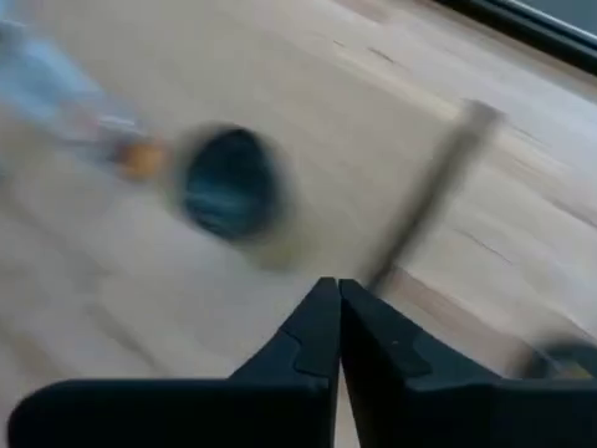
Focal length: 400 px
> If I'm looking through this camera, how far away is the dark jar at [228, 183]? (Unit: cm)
Maybe 27.2 centimeters.
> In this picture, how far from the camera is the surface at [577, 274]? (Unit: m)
About 0.360 meters.
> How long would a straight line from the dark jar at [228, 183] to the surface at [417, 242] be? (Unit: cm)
They're about 20.3 centimeters apart.
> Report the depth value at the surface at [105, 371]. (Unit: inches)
Around 15.7 inches.
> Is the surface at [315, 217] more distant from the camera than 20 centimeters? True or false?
True.
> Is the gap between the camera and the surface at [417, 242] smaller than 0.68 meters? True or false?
True.
